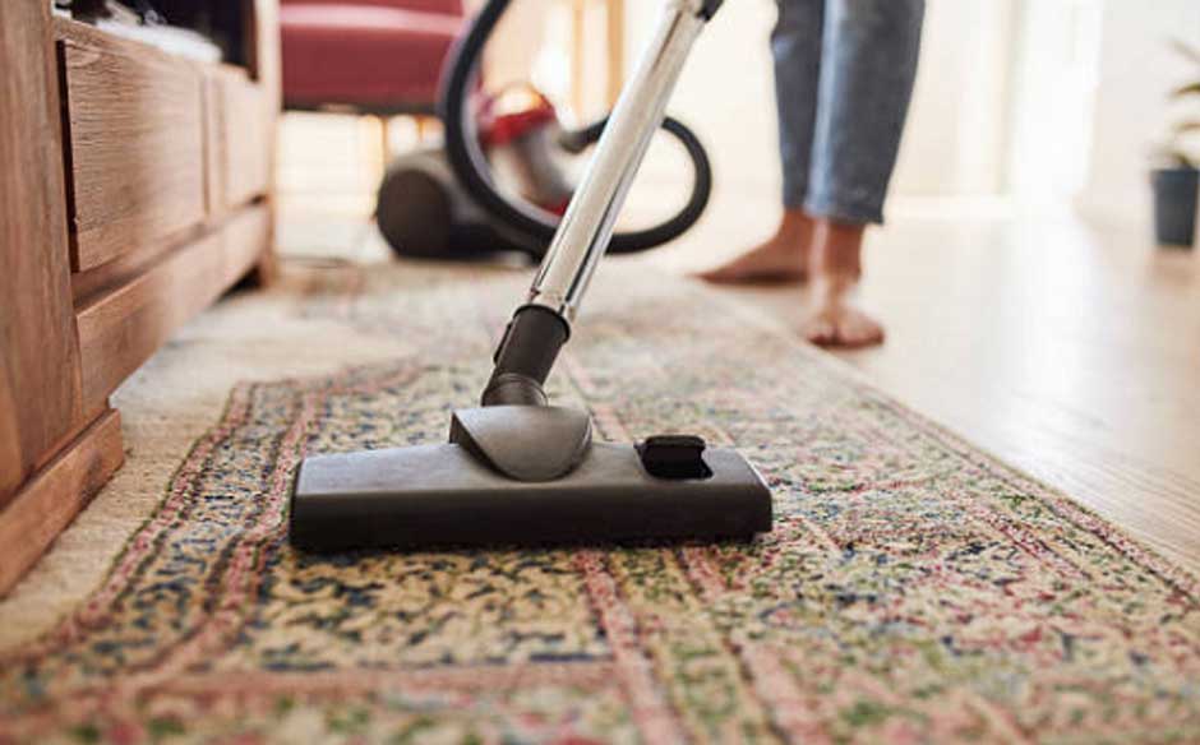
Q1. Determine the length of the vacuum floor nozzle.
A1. approx. 0.29 metres

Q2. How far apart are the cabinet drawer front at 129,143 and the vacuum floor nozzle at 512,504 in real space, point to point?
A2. approx. 0.46 metres

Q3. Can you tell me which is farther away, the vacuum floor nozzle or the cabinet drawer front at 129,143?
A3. the cabinet drawer front

